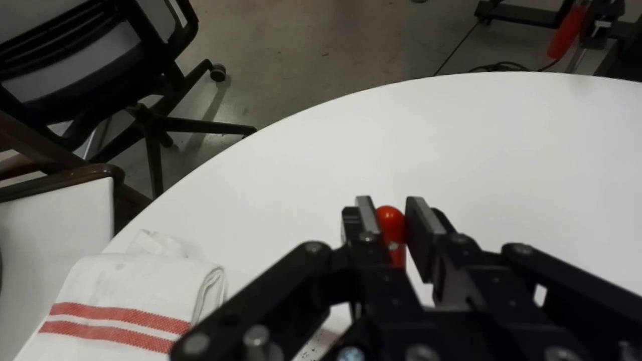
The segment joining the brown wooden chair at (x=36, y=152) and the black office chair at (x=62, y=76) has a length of 30.3 centimetres.
